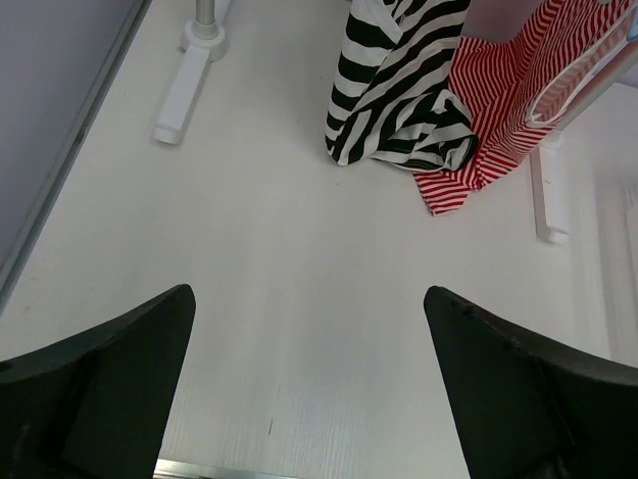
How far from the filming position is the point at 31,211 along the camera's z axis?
0.44m

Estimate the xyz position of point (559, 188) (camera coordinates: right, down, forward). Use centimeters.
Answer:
(35.2, -7.4, 57.8)

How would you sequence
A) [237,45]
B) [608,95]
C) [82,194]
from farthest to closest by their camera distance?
[608,95] → [237,45] → [82,194]

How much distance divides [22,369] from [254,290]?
37.8cm

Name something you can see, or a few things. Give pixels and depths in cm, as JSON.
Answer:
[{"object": "white worktop", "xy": [245, 248], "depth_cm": 46.5}]

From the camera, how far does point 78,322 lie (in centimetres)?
39.9

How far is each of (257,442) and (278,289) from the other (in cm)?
15.8

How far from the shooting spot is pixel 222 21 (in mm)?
577

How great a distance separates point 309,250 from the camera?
48.0cm

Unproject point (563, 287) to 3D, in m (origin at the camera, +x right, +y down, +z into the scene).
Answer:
(0.332, 0.065, 0.534)

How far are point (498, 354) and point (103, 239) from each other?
1.456 ft

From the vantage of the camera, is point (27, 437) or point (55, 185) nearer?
point (27, 437)

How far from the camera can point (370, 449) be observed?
40.8cm

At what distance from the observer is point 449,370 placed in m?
0.13

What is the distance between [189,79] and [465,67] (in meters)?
0.44

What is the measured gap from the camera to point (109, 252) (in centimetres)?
43.2

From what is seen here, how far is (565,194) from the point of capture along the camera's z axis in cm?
57.7

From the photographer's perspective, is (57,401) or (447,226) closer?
(57,401)
